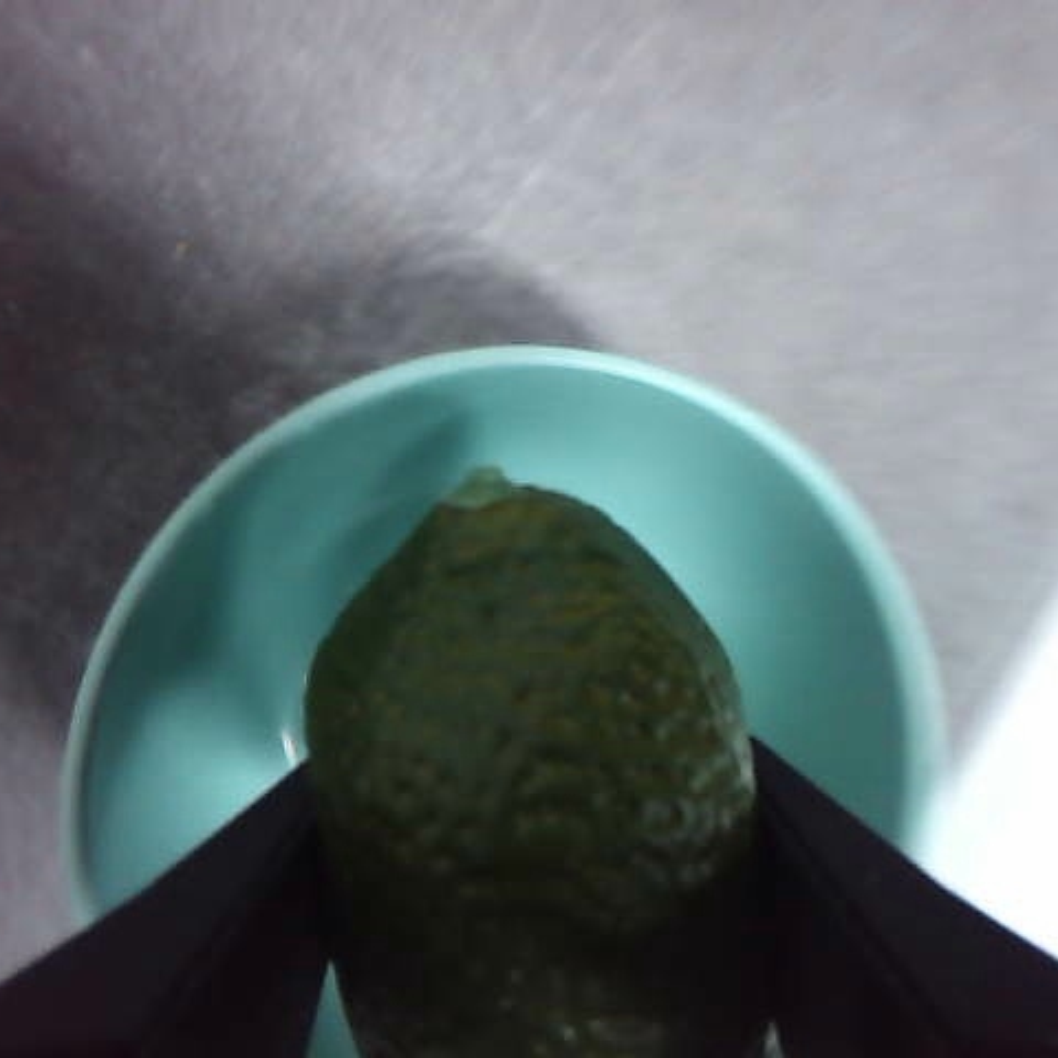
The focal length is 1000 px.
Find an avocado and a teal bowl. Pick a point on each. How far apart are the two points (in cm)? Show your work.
Avocado: pixel (532, 772), depth: about 8.8 cm
Teal bowl: pixel (188, 717), depth: about 15.1 cm
Difference across the image: about 5.3 cm
Depth difference = 15.1 - 8.8 = 6.3 cm
Distance = sqrt(difference across the image^2 + depth difference^2) = sqrt(5.3^2 + 6.3^2) = 8.2 cm
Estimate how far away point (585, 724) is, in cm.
9.1
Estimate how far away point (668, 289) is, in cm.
20.4
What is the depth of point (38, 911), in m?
0.177
